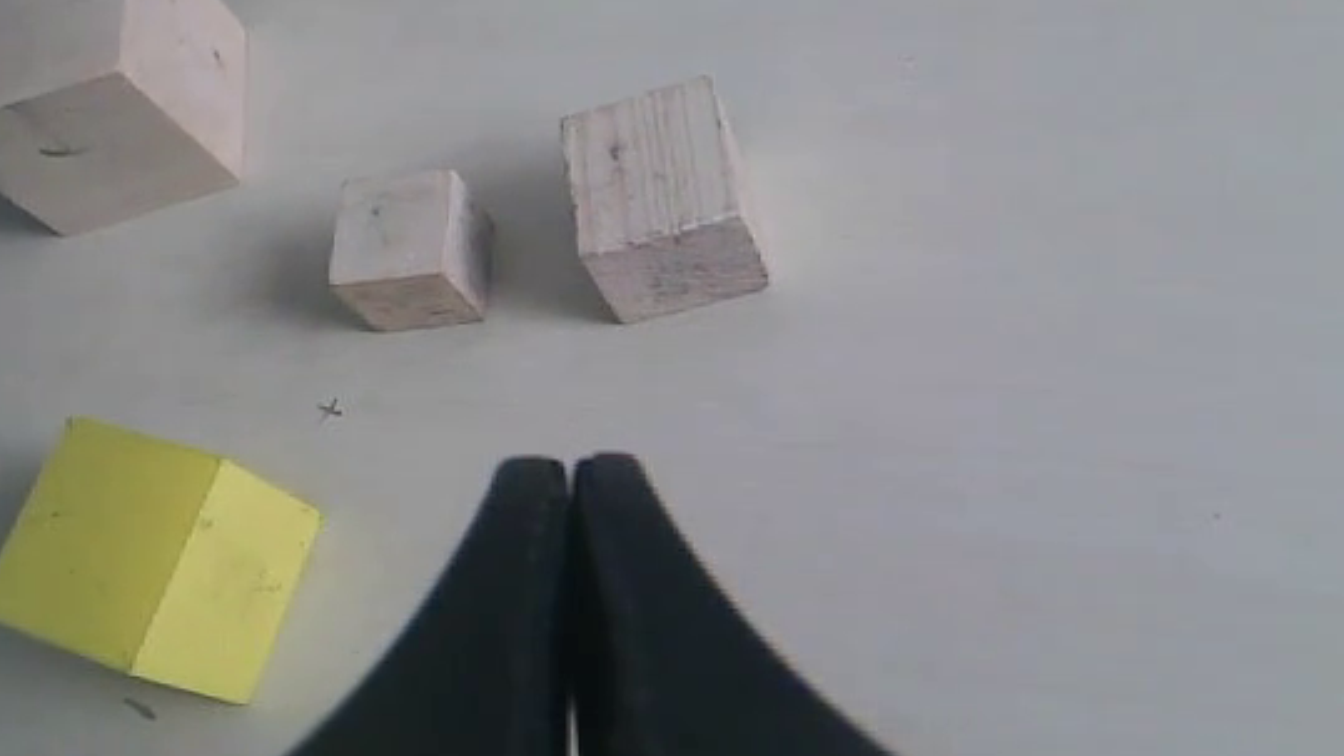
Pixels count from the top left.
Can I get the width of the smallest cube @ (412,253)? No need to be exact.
5cm.
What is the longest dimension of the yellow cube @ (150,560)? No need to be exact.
8cm.
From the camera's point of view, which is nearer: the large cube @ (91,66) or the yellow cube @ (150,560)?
The yellow cube.
